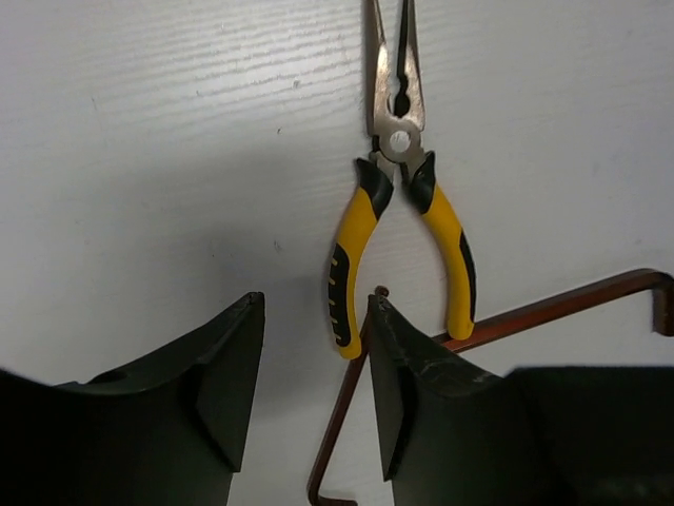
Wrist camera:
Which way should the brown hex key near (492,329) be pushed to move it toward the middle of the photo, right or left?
left

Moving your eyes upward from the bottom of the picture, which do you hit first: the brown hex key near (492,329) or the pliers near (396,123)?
the brown hex key

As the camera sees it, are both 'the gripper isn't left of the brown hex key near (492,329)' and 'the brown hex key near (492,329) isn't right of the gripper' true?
no

